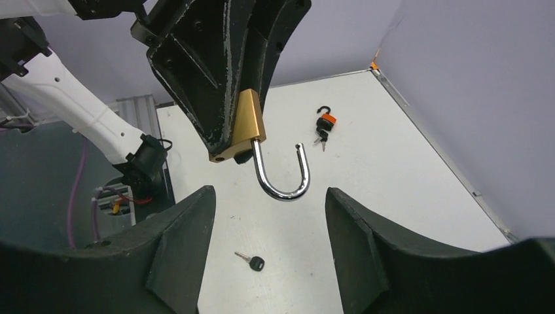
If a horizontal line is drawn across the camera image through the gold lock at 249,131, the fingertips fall below it.
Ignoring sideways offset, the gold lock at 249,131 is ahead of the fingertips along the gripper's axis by 2.4 cm.
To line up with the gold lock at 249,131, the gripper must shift left.
